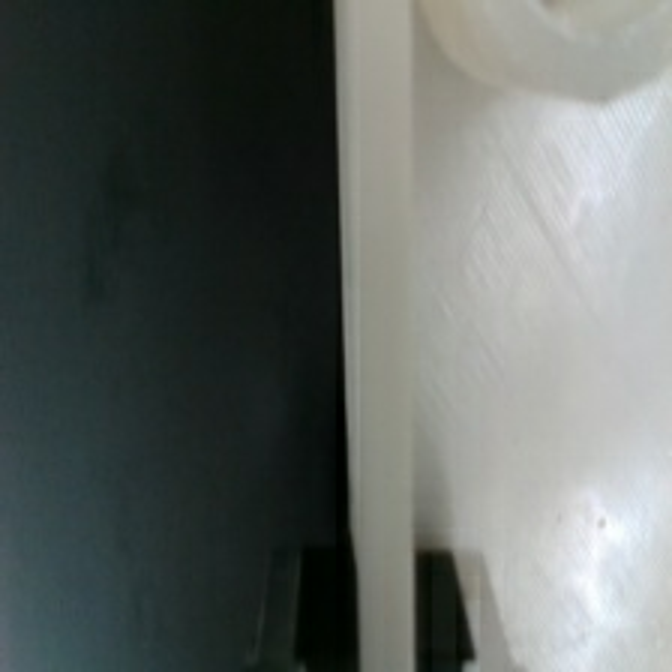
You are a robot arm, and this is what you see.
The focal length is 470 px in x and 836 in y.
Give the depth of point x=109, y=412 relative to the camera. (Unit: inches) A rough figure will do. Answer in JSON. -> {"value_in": 4}
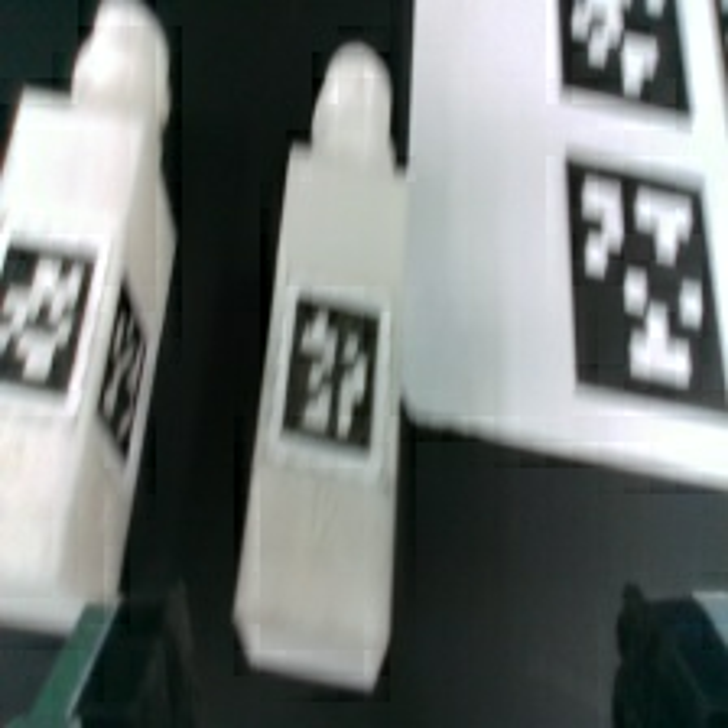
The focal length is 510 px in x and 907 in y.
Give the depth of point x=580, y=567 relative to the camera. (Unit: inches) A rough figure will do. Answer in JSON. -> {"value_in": 6}
